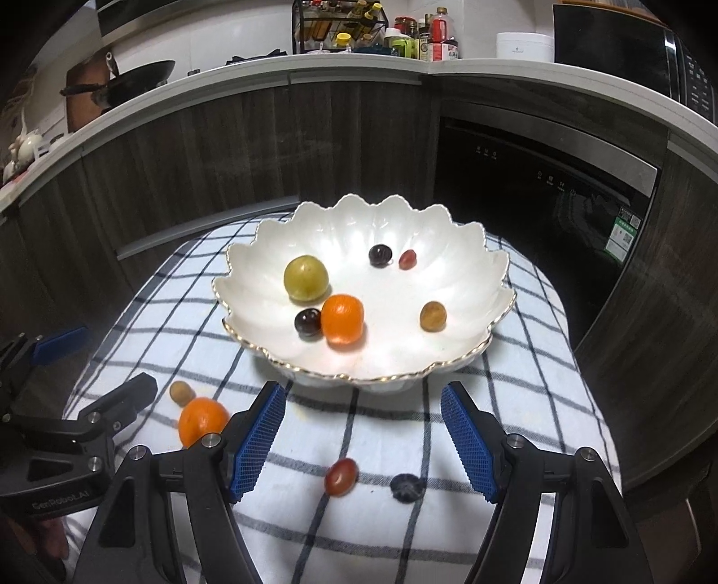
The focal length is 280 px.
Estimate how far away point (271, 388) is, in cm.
10.6
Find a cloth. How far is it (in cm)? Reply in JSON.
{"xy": [303, 536], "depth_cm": 13.3}
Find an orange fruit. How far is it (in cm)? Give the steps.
Pixel: (342, 311)
Opposite edges: (342, 294), (342, 345)
Span in the image = 345 - 294 = 51 px
Real span ~ 4.3 cm
Distance = focal length * real span / span in the image = 280 * 4.3 / 51 = 23.6 cm
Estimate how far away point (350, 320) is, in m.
0.229
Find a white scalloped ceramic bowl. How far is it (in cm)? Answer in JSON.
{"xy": [457, 272], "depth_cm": 30.0}
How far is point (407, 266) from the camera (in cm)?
33.4
